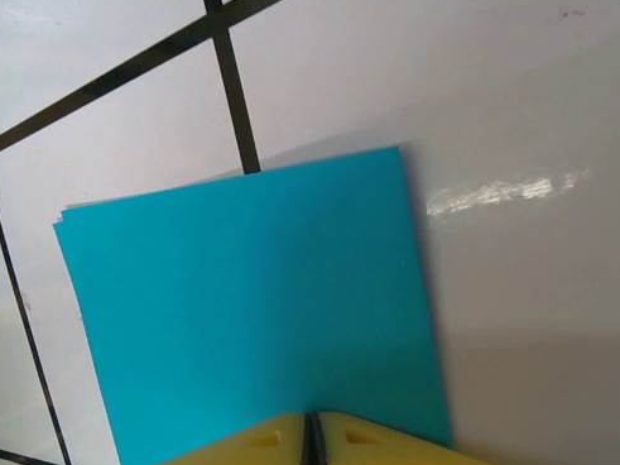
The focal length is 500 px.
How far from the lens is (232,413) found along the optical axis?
0.10m

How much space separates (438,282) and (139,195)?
66 mm

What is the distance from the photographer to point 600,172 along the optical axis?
2.36 inches

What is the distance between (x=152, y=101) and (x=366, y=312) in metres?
0.06

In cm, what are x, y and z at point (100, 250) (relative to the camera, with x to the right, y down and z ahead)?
(-5.0, 0.4, 11.8)

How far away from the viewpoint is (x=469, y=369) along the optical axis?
73 mm

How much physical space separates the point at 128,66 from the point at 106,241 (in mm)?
40

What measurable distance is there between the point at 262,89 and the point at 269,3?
1.3 cm

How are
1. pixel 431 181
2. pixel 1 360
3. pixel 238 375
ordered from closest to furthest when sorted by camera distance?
pixel 431 181, pixel 238 375, pixel 1 360

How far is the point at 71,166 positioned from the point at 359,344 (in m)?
0.08

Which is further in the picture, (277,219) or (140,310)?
(140,310)

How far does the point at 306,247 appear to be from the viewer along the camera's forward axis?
0.08 m

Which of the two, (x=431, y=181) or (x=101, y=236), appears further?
(x=101, y=236)

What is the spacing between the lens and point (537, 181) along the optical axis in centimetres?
6.4

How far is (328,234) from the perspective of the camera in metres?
0.08

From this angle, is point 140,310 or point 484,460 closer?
point 484,460

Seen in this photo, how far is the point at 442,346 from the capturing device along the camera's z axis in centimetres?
7.5

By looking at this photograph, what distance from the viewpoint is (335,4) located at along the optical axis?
0.245 feet

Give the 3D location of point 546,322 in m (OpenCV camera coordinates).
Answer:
(0.032, 0.012, 0.066)

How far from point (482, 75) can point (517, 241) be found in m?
0.02

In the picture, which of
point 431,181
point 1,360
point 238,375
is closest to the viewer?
point 431,181

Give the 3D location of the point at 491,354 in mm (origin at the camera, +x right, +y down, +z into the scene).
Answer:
(26, 18, 71)

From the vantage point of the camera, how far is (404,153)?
7.3 cm
